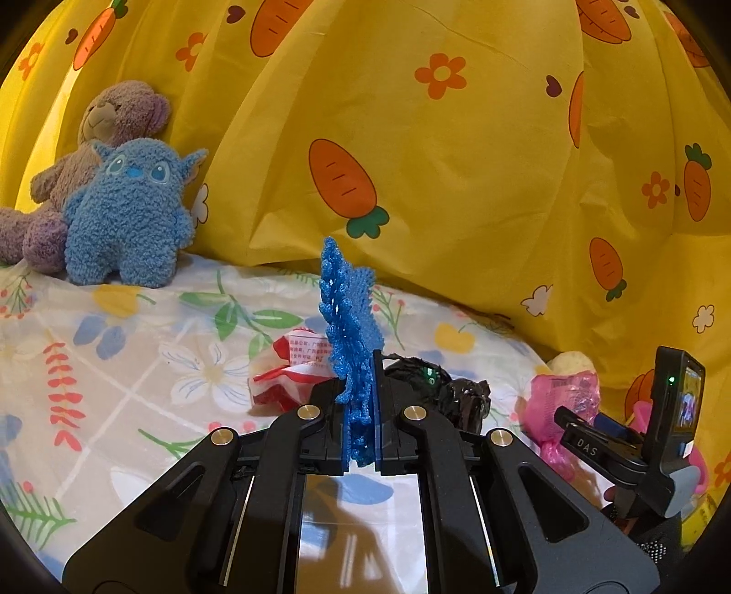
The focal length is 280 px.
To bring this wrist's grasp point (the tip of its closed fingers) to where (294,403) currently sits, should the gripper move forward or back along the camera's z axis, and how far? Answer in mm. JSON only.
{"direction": "forward", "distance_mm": 49}

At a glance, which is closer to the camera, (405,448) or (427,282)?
(405,448)

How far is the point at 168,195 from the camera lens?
0.891 ft

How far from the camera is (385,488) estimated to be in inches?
6.54

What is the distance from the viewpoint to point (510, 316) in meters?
0.423

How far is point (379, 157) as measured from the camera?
1.216 ft

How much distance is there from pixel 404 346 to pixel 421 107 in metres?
0.336

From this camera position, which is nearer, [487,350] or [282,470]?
[282,470]

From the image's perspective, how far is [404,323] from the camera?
1.263ft

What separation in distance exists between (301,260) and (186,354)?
22.6 cm

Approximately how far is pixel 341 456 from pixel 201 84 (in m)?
0.449

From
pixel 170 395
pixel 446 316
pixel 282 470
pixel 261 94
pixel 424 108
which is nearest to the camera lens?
pixel 282 470

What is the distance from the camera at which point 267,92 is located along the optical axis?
23.9cm

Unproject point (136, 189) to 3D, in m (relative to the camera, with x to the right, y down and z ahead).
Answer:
(-0.265, -0.119, 0.230)

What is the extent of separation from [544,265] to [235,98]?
0.508m

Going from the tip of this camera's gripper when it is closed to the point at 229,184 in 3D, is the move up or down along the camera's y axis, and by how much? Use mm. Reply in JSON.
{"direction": "up", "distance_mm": 165}

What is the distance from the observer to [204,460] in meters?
0.051

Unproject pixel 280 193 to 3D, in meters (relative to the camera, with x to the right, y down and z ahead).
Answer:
(-0.109, -0.132, 0.347)

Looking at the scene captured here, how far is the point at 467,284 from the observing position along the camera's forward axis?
0.406 meters

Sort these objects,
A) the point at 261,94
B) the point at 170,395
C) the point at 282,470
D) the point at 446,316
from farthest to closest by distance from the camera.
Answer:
the point at 446,316 > the point at 261,94 > the point at 170,395 > the point at 282,470

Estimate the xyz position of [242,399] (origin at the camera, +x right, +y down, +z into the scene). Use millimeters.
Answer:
(-98, 88, 202)

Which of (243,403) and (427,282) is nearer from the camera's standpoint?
(243,403)

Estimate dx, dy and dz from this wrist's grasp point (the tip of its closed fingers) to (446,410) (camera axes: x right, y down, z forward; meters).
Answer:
(0.068, 0.060, 0.070)

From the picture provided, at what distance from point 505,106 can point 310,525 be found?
0.468m

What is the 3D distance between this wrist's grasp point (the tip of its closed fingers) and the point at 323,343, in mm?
57

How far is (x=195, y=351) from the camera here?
223mm

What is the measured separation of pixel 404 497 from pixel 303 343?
13.7 centimetres
